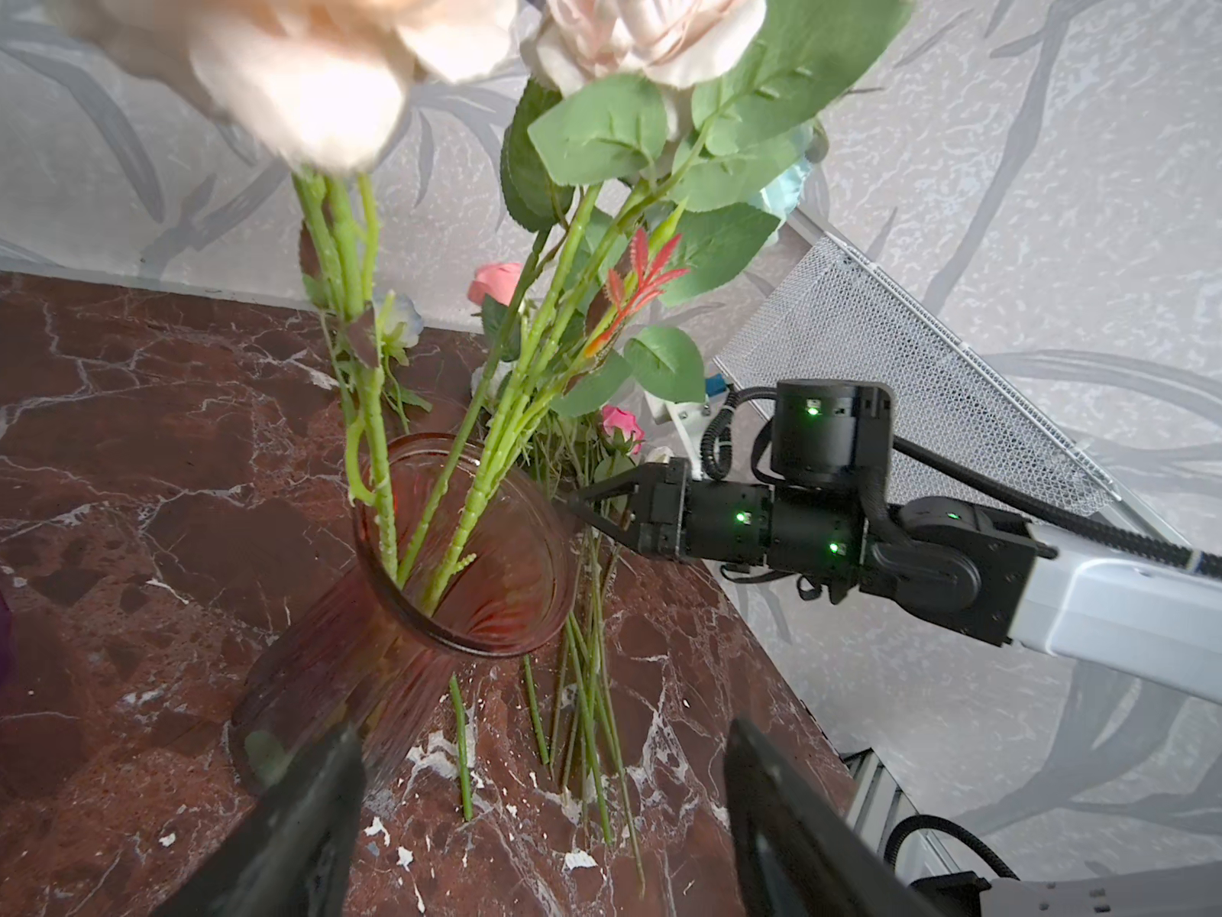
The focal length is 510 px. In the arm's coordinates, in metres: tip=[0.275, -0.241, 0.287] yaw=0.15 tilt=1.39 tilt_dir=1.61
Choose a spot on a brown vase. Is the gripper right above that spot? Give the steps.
Brown vase: pixel (363, 660)
Spot straight below the gripper: below the image
Gap right in the image ~ -0.007 m
Gap up in the image ~ 0.079 m
Image right, in the arm's axes = (cos(yaw), sin(yaw)) = (cos(0.15), sin(0.15)) = (0.989, 0.149)
Image up, in the arm's axes = (-sin(yaw), cos(yaw)) = (-0.149, 0.989)
Move = gap right * image right + gap up * image up = -0.007 * (0.989, 0.149) + 0.079 * (-0.149, 0.989) = (-0.019, 0.077) m
New position = tip + move = (0.275, -0.241) + (-0.019, 0.077) = (0.256, -0.164) m
Distance to move = sqrt((-0.019)**2 + 0.077**2) = 0.079 m
Lined up (within 0.02 m)? 0.079 >= 0.02, so no
